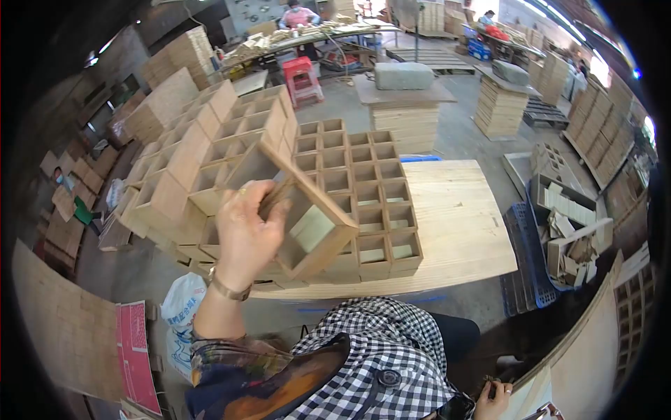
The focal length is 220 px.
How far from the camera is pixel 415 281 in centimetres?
67.6

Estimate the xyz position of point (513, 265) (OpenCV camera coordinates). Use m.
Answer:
(0.701, 0.199, 0.614)

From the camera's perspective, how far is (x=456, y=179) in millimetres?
836

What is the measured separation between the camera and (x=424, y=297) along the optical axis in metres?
0.991

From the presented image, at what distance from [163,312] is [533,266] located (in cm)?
199.4

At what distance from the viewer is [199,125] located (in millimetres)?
447

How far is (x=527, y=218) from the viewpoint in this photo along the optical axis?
77.0cm

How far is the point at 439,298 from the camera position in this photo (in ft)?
3.295

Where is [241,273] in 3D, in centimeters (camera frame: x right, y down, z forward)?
(-10.3, 6.3, 21.3)

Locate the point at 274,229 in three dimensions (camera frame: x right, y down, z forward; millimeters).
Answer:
(-65, 16, 223)

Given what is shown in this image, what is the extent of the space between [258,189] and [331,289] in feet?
1.833

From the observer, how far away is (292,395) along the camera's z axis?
0.440ft

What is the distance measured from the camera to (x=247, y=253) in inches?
8.23

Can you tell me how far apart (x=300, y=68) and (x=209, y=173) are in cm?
194.5

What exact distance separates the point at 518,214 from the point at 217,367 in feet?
4.206

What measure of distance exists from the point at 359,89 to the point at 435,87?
18.62 inches

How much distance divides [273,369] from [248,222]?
0.160 meters

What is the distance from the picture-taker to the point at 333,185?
654 mm
